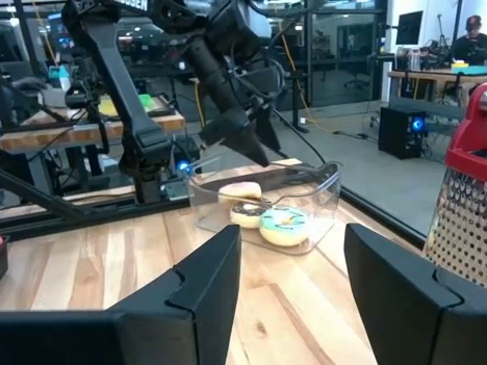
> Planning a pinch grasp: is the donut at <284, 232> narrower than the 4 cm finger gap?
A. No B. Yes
A. No
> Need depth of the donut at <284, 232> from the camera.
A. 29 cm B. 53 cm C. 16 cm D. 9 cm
B. 53 cm
